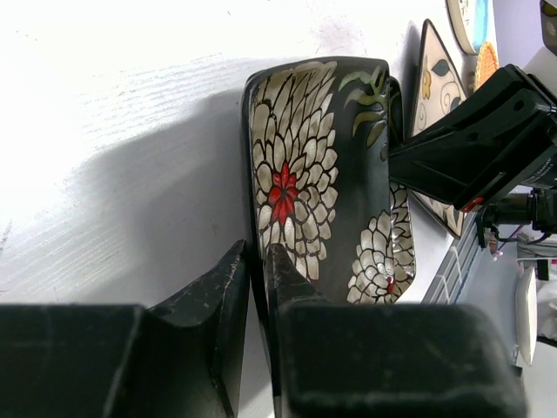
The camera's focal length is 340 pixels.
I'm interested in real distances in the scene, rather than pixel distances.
The point at (517, 85) from the point at (113, 172), distance? Answer: Around 10.9 inches, point to point.
Estimate the true distance between the point at (464, 182) and the point at (279, 200). Answer: Approximately 7.4 inches.
From where the camera is, is the point at (67, 320) the more distant one compared to the point at (493, 320)? Answer: No.
At what distance from the camera does the point at (279, 200) appear? Answer: The point at (279, 200) sits about 7.1 inches away.
